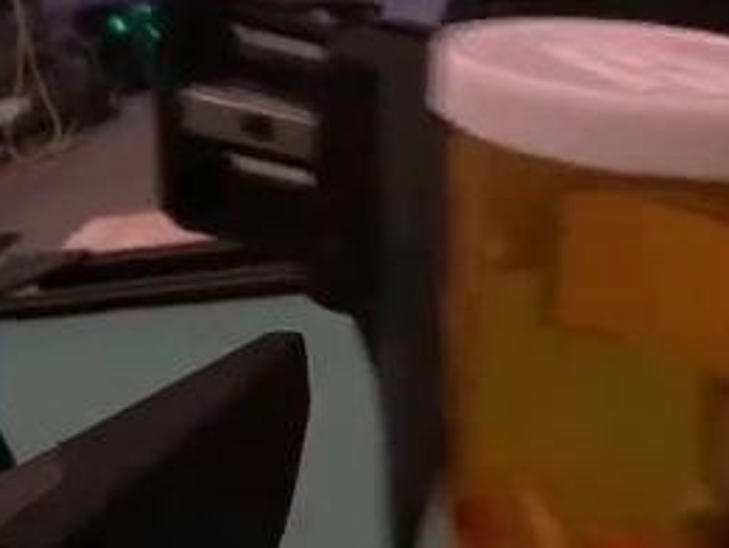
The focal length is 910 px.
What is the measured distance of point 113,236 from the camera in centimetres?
69.8

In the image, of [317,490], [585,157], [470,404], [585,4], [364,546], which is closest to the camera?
[585,157]

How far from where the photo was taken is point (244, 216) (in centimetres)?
19.3

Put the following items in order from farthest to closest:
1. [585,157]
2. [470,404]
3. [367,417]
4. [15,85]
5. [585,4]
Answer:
[15,85] → [367,417] → [585,4] → [470,404] → [585,157]

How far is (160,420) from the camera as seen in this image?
0.086m

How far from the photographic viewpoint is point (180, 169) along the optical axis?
0.624 ft

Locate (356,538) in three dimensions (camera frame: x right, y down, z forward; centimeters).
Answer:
(-0.1, 10.5, 37.5)

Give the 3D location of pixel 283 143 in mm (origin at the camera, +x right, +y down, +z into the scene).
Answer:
(-15, -25, 180)

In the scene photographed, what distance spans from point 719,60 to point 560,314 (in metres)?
0.034

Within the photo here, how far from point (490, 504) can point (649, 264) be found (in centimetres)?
3.7

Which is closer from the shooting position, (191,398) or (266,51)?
(191,398)

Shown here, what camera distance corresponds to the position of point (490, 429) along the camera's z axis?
0.101m

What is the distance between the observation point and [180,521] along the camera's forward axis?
0.265 feet

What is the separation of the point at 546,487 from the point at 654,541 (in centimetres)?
1.4

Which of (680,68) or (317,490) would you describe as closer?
(680,68)

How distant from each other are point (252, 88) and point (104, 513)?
0.120 m

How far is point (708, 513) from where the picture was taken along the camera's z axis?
3.88 inches

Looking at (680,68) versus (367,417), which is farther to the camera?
(367,417)

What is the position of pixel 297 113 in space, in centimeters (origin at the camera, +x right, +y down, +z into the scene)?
(-1.2, -3.1, 17.6)

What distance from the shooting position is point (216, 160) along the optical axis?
0.191 meters

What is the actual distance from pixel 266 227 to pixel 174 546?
0.378 ft

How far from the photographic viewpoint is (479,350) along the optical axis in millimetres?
98
